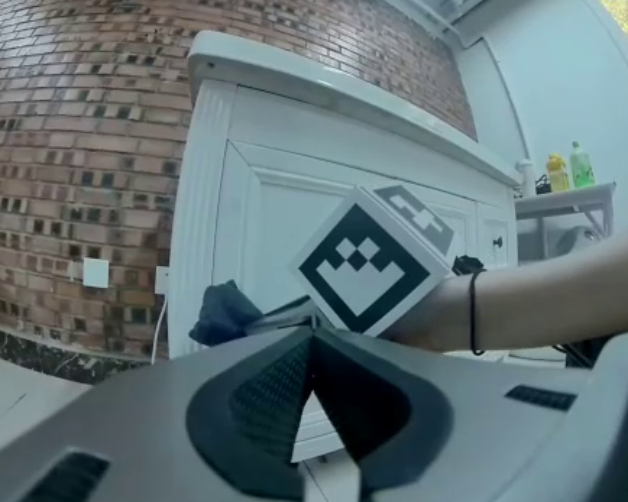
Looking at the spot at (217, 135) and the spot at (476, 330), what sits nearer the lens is the spot at (476, 330).
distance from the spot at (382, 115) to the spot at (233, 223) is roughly 31 centimetres
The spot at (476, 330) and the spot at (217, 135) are 33 centimetres apart.
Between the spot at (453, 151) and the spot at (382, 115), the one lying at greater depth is the spot at (453, 151).
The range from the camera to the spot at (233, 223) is 27 centimetres.
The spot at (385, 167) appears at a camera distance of 37 centimetres.
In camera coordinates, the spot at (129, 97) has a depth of 53 centimetres.
